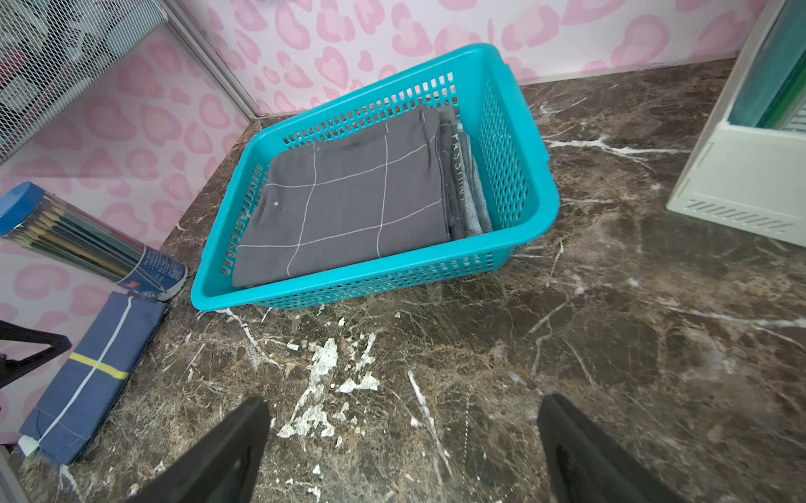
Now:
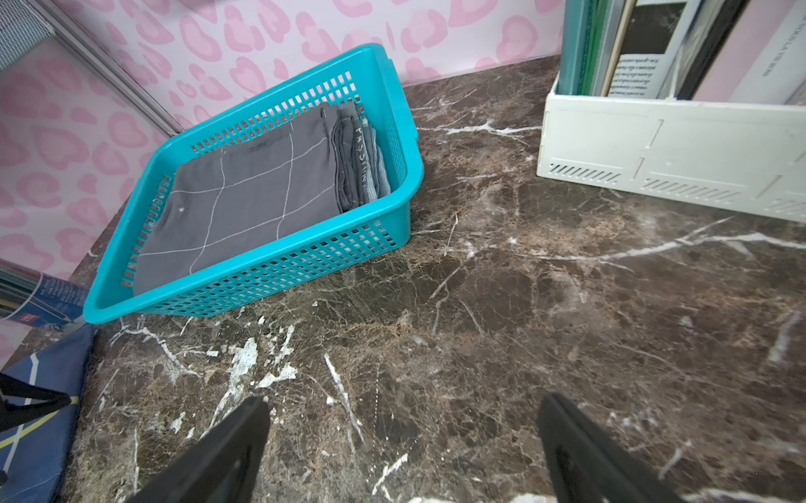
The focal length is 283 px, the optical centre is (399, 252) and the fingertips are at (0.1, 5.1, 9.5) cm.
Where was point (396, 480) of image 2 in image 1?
out of view
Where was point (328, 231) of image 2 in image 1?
[441, 258]
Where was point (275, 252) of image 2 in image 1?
[381, 271]
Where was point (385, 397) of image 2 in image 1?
[477, 432]
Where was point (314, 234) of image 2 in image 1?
[425, 258]
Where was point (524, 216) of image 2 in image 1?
[649, 255]
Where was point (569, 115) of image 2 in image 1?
[743, 150]
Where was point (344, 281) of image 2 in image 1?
[429, 296]
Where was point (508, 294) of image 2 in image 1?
[627, 345]
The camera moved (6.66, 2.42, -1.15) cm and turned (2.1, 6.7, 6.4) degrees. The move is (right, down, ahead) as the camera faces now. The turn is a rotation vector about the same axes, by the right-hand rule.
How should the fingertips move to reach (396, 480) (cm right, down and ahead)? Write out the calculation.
Match in image 1: out of view, so can't triangulate
Depth ≈ 22.3 cm
Right of the camera ≈ -0.3 cm
Down from the camera ≈ 16.8 cm
Offset = (right, down, depth) − fingertips = (-0.3, 16.8, 22.3) − (0.1, 5.1, 9.5) = (-0.4, 11.7, 12.8) cm
Between the fingers? no
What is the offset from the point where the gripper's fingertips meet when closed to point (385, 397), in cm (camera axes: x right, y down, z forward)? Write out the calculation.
Match in image 1: (477, 432)
Lens distortion: small
Corrected for the turn = (477, 432) rotated by (-2.1, -6.7, -6.4) degrees = (464, 433)
Shift in x = 464 − 385 = 79 px
Pixels from centre = 464 − 399 = 65 px
Depth = (focal length × move right − pixels from centre × move ahead) / shift = (283 × 6.66 − 65 × (-1.15)) / 79 = (1884.78 − (-74.75)) / 79 = 1959.53 / 79 = 24.8 cm
Right of the camera ≈ -1.2 cm
Down from the camera ≈ 11.8 cm
Offset = (right, down, depth) − fingertips = (-1.2, 11.8, 24.8) − (0.1, 5.1, 9.5) = (-1.3, 6.7, 15.3) cm
Between the fingers? no
